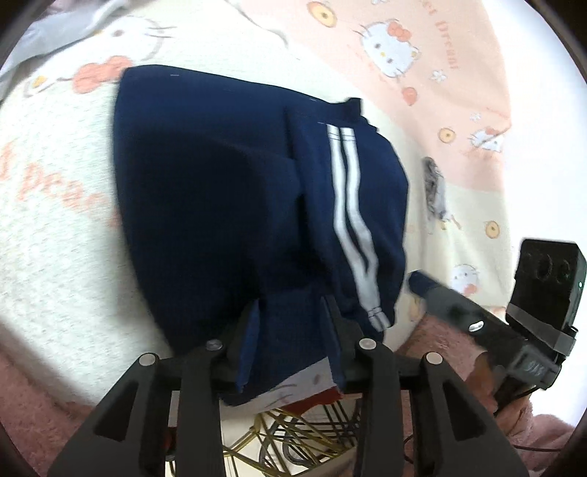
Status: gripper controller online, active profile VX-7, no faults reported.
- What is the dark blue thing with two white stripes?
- It is a navy garment, bunched up on the bed.
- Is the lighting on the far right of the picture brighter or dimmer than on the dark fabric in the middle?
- Brighter
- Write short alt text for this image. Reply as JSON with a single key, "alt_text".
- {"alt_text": "A dark piece of clothing with white stripes lies on a pale cartoon-print bed cover, with black gripper fingers in the foreground."}
- What distance separates the navy garment at pixel (228, 191) from the spot at pixel (239, 361) in cm?
- 8.8 cm
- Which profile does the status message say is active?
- VX-7
